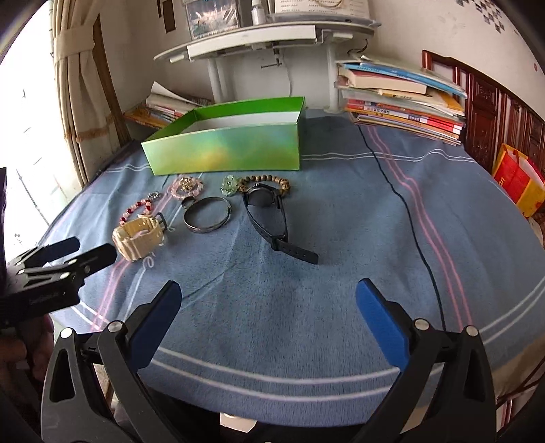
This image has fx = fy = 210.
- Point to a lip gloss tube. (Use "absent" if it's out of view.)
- absent
- Depth difference? the spot at pixel x=399, y=163 vs. the black watch near x=273, y=218. Round it. Don't use digits. (Use "absent" if it's out of view.)
- Six centimetres
- am i right that the spot at pixel x=244, y=247 is further from camera than the spot at pixel x=180, y=126
(yes/no)
- No
- Let me know the depth of the spot at pixel x=278, y=183. Round it. Don't use digits.
- Twenty-eight centimetres
